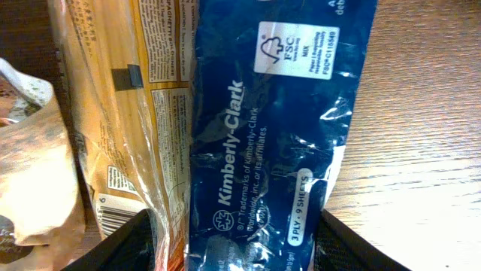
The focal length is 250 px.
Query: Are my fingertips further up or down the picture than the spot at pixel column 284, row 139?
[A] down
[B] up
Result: [A]
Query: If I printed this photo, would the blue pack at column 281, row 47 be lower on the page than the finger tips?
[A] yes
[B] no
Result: [B]
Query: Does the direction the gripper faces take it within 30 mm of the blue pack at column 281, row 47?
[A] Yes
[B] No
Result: [B]
